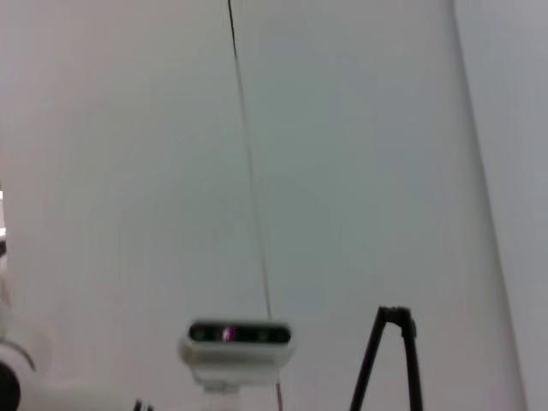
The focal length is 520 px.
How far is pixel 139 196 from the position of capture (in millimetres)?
827

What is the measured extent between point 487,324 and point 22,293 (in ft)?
2.385

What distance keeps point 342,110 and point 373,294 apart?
0.297 meters

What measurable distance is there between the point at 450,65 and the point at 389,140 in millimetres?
159

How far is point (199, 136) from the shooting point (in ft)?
2.724

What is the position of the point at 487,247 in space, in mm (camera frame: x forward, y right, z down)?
(827, 329, 64)

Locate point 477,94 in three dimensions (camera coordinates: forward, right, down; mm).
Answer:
(838, 316, -180)

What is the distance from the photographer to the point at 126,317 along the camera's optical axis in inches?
32.10

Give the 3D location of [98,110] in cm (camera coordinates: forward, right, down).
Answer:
(83.4, -28.9, -15.3)

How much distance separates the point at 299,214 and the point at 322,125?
14.8 cm

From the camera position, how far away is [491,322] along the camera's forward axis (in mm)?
817

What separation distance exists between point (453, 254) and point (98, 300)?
1.849 ft

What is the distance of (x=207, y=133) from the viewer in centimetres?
83.0

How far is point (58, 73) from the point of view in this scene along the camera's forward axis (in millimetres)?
837

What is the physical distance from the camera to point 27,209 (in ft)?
2.710

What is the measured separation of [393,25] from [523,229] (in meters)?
0.378

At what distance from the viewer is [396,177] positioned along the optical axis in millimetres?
832

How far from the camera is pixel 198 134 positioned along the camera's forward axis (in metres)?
0.830
